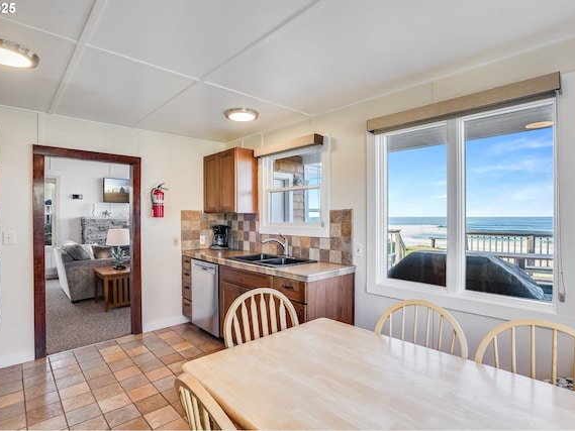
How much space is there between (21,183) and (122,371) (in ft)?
6.29

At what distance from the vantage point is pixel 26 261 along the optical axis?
2.91m

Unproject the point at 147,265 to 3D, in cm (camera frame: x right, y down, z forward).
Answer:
(-159, 57, 363)

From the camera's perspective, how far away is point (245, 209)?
3.62 m

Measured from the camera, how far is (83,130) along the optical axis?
3251mm

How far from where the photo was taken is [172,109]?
2.91m

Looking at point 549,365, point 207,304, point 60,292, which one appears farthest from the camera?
point 60,292

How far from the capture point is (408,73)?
7.11ft

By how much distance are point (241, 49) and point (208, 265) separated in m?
2.23

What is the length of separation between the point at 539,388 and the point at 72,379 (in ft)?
10.1

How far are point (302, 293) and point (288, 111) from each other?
66.5 inches

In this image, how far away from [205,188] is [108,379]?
2.28m

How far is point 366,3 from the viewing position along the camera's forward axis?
56.6 inches

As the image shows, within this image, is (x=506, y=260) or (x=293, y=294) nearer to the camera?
(x=506, y=260)

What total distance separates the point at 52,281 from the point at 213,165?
4.95m

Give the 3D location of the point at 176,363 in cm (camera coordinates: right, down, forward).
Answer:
(-99, 132, 284)

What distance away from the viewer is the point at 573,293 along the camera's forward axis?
1.70m

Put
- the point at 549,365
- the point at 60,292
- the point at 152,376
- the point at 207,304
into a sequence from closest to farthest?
the point at 549,365, the point at 152,376, the point at 207,304, the point at 60,292

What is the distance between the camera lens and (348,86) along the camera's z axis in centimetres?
239

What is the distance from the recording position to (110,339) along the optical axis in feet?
11.1

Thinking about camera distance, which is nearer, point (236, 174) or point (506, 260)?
point (506, 260)

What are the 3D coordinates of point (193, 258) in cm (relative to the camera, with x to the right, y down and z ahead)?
(-108, 50, 368)

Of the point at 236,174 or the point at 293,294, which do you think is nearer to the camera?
the point at 293,294
